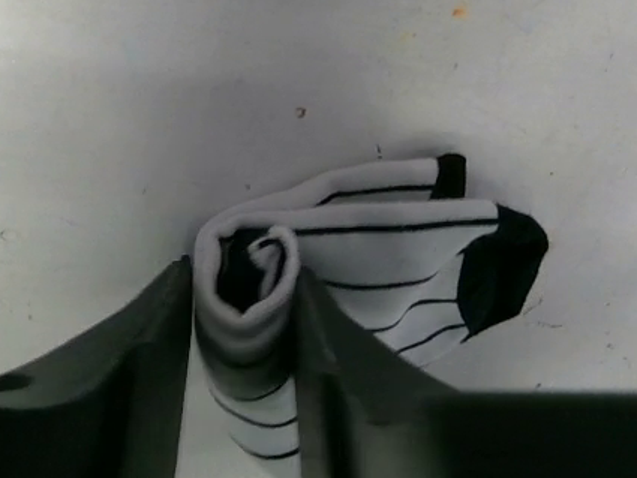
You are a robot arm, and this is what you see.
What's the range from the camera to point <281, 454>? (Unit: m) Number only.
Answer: 0.177
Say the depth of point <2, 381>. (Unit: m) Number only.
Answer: 0.073
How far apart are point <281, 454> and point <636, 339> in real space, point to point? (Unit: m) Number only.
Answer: 0.161
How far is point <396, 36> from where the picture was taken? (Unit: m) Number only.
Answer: 0.135
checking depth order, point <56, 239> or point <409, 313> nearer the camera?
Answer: point <56, 239>
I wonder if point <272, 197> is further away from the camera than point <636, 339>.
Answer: no
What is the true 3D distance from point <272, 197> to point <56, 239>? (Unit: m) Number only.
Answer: 0.054
